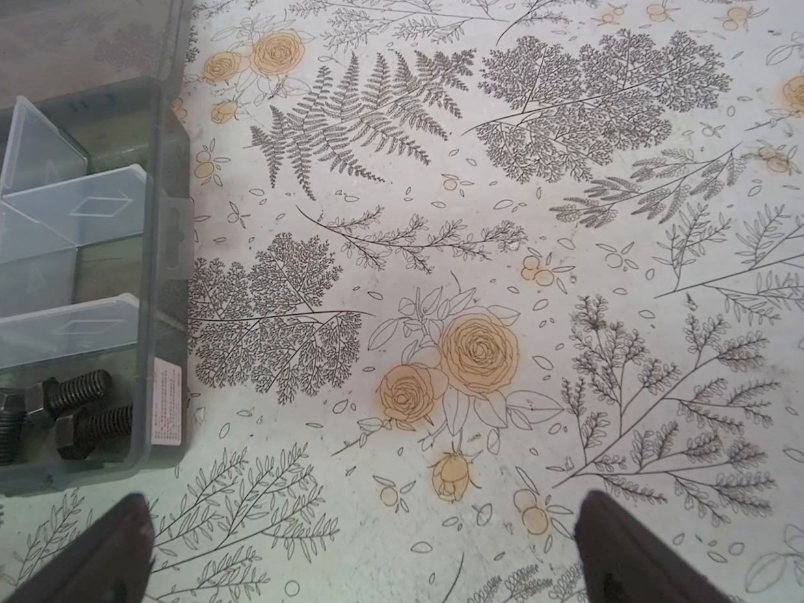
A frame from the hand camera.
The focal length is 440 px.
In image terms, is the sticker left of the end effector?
Yes.
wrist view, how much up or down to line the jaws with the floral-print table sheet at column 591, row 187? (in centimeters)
1.5 cm up relative to the gripper axis.
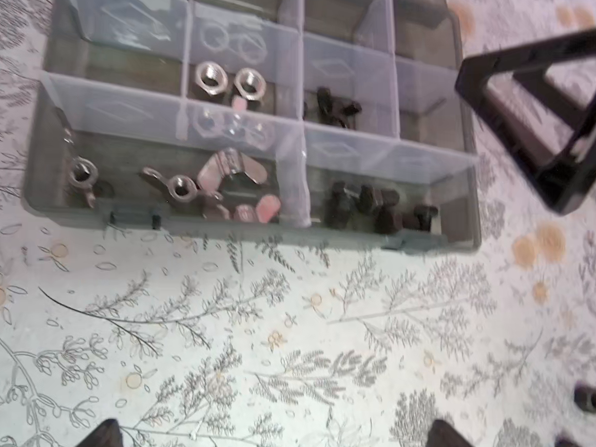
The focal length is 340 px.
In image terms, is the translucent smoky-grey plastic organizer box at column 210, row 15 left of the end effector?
Yes.
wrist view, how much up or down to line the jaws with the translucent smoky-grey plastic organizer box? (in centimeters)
10.9 cm up relative to the gripper axis.
